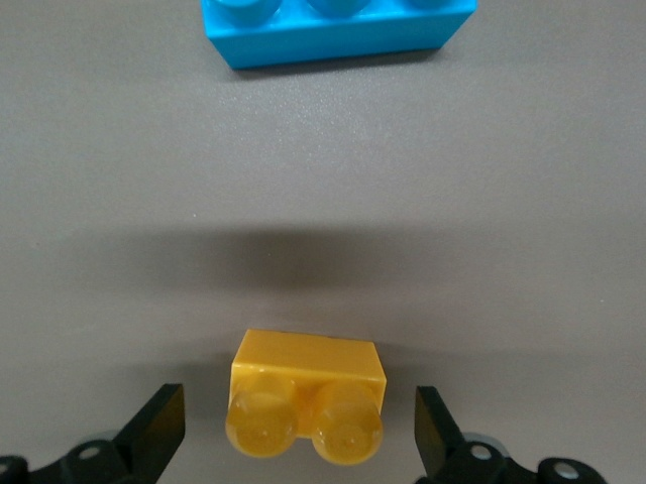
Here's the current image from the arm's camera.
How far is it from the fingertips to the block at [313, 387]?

roughly 12 mm

